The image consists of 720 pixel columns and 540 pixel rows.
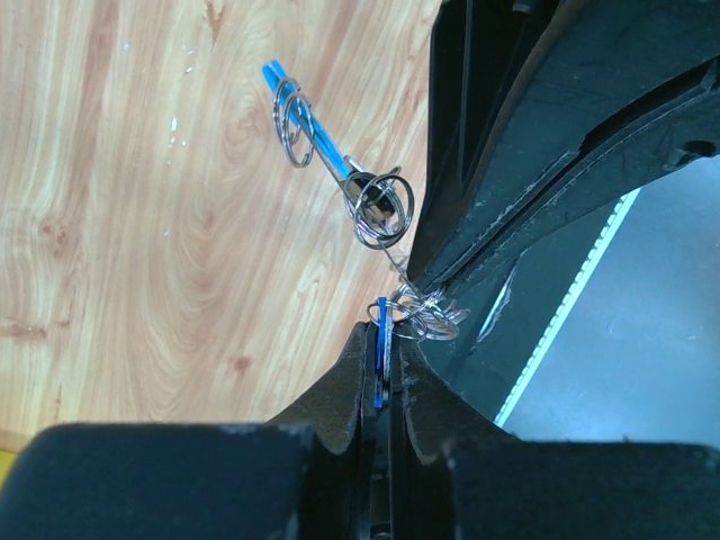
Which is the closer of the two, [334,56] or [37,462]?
[37,462]

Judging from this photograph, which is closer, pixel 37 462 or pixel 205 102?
pixel 37 462

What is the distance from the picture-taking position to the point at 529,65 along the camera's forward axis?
0.078 metres

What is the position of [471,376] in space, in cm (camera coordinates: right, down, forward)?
(10.0, 9.5, 42.9)

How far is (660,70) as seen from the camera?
6.9 centimetres

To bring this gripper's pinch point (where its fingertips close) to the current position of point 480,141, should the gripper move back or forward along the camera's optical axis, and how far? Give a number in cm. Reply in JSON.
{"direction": "back", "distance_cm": 3.1}

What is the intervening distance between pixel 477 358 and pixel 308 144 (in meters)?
0.229

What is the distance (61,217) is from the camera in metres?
0.365

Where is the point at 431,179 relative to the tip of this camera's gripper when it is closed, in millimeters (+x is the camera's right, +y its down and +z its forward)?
(14, -46, -6)

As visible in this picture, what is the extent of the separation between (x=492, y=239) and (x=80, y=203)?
13.27 inches

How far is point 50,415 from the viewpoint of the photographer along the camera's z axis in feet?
1.405

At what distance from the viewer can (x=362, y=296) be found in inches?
15.77

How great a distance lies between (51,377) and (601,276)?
468 mm

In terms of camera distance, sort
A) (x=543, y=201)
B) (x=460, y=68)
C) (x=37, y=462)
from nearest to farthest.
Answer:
(x=37, y=462)
(x=543, y=201)
(x=460, y=68)

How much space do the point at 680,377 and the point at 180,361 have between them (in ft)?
1.502

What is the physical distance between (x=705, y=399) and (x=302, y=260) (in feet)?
1.366

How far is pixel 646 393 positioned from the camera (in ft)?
1.474

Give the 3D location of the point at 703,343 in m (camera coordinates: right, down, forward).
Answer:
(0.320, 0.069, 0.431)

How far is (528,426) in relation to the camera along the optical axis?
18.00 inches

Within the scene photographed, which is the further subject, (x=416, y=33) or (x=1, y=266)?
(x=1, y=266)

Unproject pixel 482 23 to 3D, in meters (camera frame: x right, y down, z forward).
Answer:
(0.028, -0.057, 0.111)

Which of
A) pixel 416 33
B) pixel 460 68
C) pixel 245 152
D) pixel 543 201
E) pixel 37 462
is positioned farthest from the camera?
pixel 245 152

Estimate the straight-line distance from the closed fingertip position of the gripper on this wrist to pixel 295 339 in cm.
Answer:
27.3

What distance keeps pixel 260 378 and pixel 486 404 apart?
20.6 centimetres

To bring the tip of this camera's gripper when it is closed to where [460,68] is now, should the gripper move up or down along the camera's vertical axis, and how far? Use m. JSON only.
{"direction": "up", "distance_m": 0.074}

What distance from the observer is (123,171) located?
35.4 cm

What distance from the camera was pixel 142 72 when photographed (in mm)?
331
